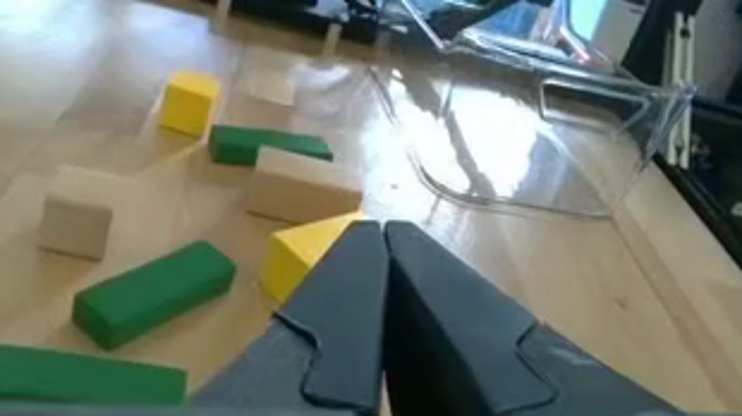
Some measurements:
Of the two, the yellow block near <190, 101> and the green block near <147, 295>, the farther is the yellow block.
End to end, the green block near <147, 295> spans about 73 millimeters.
Measured across, the green block near <147, 295> comes to 27 millimeters.
Measured point to point, the green bar near <238, 142> and the plain tan block near <300, 190> are 65 millimeters apart.
